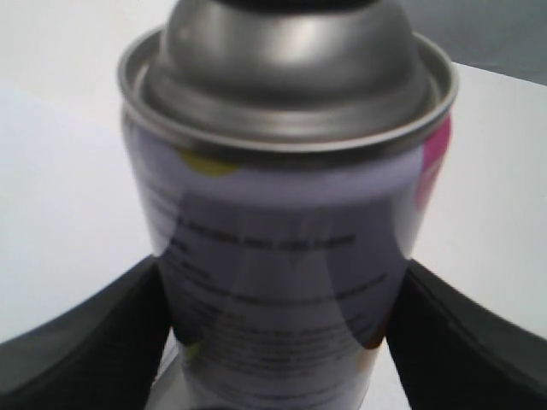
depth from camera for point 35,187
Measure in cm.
23.8 cm
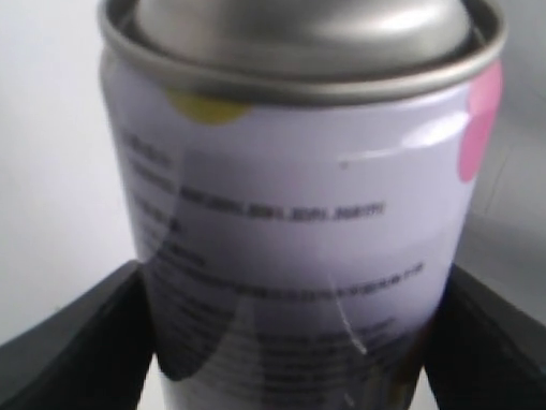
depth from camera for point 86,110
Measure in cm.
20.7 cm
